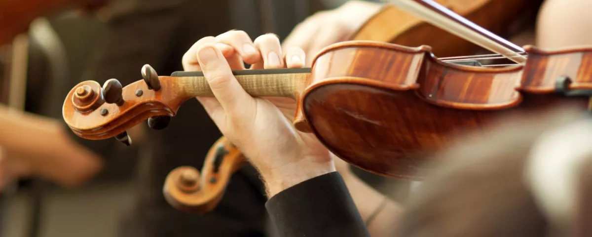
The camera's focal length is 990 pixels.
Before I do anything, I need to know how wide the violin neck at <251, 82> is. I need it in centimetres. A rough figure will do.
around 2 cm
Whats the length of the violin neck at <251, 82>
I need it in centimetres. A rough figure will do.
around 12 cm
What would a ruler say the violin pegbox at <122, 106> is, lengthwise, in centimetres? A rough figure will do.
around 12 cm
